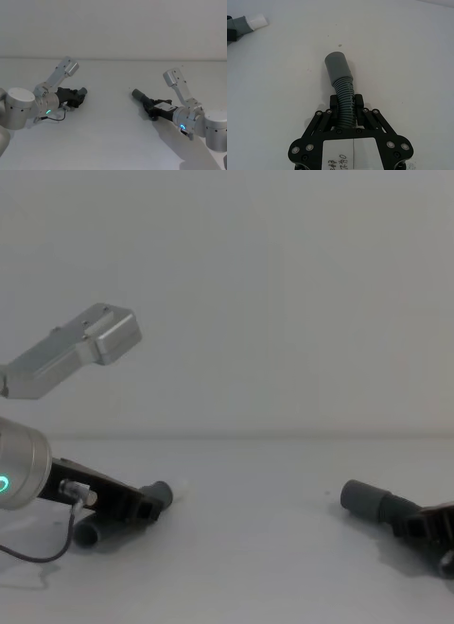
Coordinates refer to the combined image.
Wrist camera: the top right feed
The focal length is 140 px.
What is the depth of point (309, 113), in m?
0.158
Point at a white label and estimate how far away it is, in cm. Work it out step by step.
Position in the image: (353, 150)
Endpoints: (322, 153), (379, 153)
Apparent size = 379 − 322 = 57 px
Real size ≈ 4.1 cm
Distance = focal length × real size / apparent size = 140 × 4.1 / 57 = 10.1 cm
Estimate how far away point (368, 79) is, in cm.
17.0
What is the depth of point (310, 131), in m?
0.129
